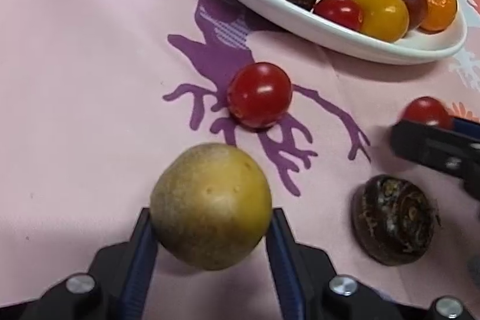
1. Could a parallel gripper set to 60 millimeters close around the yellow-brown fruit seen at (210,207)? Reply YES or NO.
YES
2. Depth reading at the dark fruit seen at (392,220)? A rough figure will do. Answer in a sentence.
The dark fruit seen at (392,220) has a depth from the camera of 138 millimeters.
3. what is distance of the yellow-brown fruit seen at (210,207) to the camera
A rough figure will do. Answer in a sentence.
Relative to the camera, the yellow-brown fruit seen at (210,207) sits at a depth of 101 millimeters.
